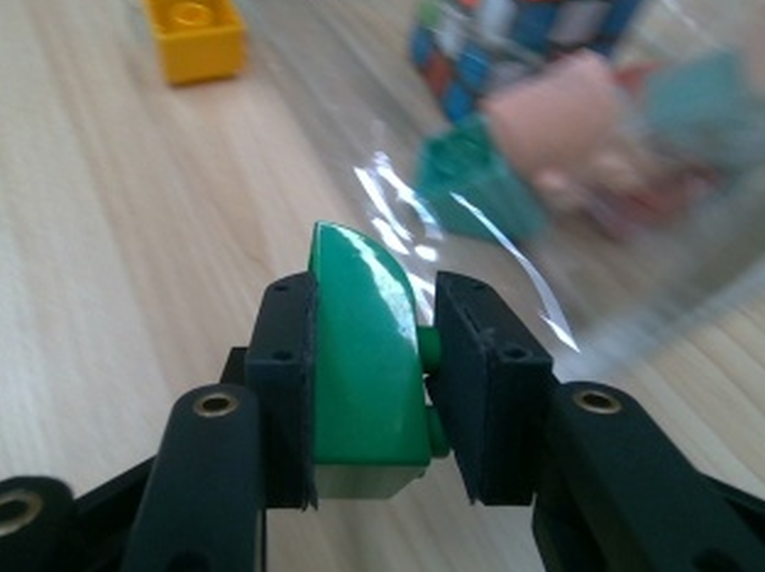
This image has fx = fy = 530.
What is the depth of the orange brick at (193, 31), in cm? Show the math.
True span ≈ 3.2 cm
Edges: (156, 41), (241, 19)
Span in pixels = √((241 - 156)² + (41 - 19)²) = 88 px
Depth = focal length · true span / span in pixels = 530 · 3.2 / 88 = 19.3 cm
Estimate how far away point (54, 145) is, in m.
0.183
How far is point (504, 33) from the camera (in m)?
0.169
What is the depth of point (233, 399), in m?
0.070
